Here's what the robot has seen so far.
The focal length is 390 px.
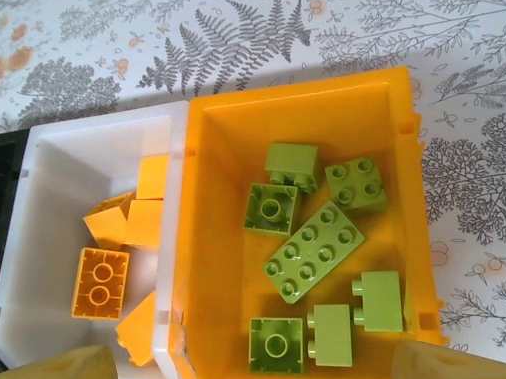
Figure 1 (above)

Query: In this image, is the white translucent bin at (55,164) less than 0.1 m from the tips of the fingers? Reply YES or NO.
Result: NO.
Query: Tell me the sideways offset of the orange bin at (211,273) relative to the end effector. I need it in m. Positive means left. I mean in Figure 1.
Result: +0.021
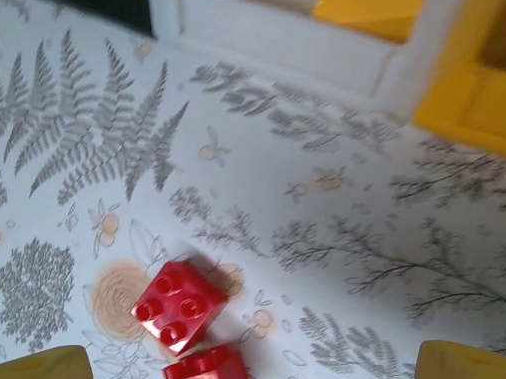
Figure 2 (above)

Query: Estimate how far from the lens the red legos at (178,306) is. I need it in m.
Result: 0.175
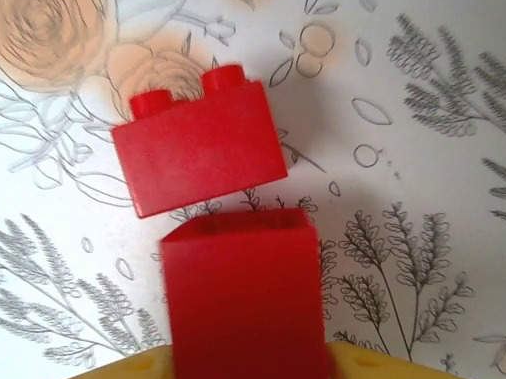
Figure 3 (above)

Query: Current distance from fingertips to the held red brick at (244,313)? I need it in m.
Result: 0.020
